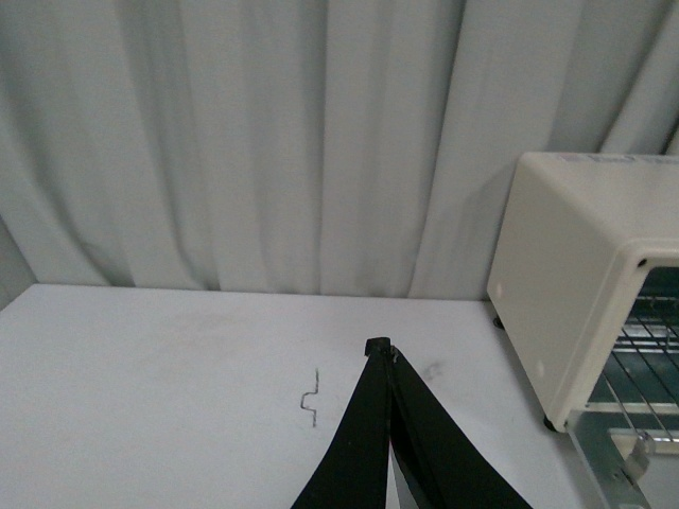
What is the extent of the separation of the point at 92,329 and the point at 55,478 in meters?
0.193

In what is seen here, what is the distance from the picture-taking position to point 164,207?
1.571ft

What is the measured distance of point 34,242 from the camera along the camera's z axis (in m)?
0.526

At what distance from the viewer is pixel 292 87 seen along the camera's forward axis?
16.02 inches

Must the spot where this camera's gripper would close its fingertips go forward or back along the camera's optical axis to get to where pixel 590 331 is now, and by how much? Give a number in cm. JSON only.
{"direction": "forward", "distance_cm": 20.3}

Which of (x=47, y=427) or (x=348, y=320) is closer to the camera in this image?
(x=47, y=427)

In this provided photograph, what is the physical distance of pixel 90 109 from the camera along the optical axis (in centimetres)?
42.2

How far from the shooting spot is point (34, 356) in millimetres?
460

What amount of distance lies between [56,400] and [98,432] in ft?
0.222

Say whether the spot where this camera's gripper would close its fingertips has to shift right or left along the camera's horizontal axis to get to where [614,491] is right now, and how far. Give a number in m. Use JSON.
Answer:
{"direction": "right", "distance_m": 0.182}

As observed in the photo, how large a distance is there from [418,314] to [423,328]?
0.088 feet

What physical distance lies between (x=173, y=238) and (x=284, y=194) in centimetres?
15.0

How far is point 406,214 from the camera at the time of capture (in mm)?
475

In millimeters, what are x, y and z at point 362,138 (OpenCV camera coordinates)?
(23, -123, 425)

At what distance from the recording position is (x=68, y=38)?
1.279 ft

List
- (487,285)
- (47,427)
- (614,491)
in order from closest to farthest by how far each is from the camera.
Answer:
(614,491) < (47,427) < (487,285)

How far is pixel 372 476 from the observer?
61 mm

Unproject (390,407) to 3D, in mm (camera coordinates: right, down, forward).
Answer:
(10, 27, 78)

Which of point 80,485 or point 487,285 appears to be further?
point 487,285

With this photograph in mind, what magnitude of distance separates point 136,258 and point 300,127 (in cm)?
26.8

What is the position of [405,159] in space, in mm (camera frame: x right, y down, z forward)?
(69, -104, 438)

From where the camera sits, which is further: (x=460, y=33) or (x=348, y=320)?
(x=348, y=320)

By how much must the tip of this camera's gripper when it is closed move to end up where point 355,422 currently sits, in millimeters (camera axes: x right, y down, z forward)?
(-6, 6, -29)

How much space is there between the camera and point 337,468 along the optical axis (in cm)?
6.3

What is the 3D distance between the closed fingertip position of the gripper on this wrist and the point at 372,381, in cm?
1.8

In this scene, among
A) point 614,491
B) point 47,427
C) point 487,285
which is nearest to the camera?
point 614,491

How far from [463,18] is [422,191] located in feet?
0.544
